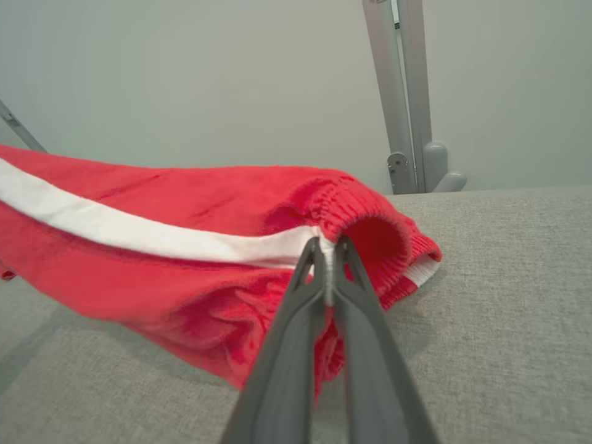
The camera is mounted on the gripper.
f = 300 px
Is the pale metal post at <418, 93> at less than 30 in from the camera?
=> yes
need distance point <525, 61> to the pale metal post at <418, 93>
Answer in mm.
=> 143 mm
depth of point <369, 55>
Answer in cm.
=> 44.0 cm
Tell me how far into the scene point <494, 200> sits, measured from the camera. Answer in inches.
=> 9.0 in
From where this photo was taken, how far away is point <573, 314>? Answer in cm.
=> 14.3 cm
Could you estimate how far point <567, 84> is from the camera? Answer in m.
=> 0.375 m
